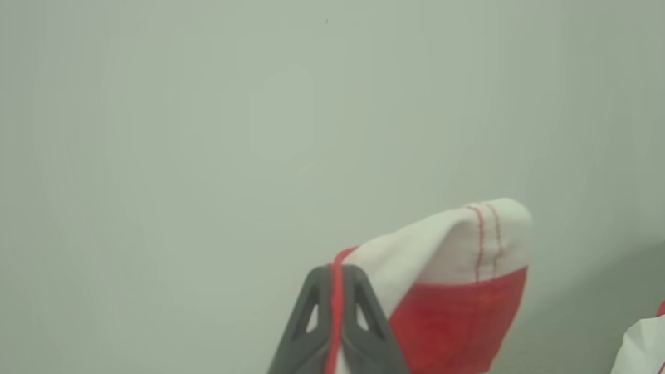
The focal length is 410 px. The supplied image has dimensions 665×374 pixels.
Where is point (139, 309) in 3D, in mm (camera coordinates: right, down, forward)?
(-236, 149, 484)

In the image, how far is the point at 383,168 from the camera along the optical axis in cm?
66.1

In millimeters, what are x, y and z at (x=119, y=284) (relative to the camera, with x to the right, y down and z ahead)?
(-252, 115, 473)

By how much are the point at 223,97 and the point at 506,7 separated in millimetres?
554

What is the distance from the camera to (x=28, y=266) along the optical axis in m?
0.429

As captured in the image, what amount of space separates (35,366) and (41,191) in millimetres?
196

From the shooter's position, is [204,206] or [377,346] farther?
[204,206]

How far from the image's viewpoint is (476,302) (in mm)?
115

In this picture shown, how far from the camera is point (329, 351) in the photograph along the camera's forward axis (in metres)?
0.075

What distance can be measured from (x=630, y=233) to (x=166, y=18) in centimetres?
122.6

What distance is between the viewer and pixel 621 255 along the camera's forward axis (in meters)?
1.071

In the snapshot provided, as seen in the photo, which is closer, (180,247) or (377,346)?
(377,346)

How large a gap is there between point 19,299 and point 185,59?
32.9 cm

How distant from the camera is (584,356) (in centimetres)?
54.0

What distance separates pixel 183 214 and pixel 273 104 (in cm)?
18.8

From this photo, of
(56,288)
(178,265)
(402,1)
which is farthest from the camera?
(402,1)

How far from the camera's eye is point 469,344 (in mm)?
122

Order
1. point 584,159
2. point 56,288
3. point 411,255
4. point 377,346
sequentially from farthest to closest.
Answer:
point 584,159 > point 56,288 > point 411,255 > point 377,346

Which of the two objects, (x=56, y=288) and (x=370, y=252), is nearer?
(x=370, y=252)

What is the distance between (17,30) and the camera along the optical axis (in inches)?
16.94

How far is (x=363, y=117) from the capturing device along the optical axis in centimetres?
63.8

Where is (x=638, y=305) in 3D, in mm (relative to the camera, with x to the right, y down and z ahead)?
(527, 200, 646)

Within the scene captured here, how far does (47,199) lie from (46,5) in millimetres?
200
